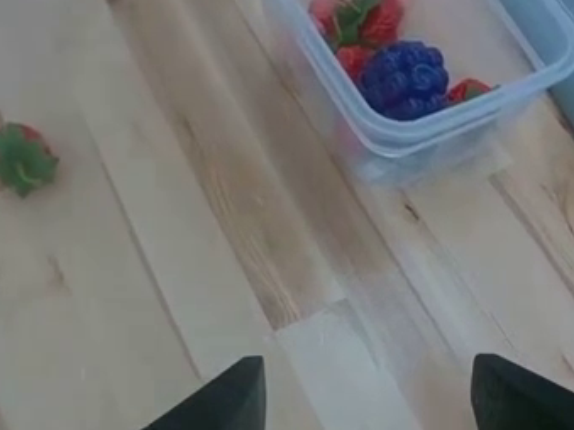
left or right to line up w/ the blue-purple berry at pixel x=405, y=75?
right

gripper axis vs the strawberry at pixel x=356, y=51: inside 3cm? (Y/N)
N

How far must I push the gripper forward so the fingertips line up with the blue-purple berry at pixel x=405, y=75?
217mm

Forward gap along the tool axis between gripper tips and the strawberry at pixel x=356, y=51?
247mm

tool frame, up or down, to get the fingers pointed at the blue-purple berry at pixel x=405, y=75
up

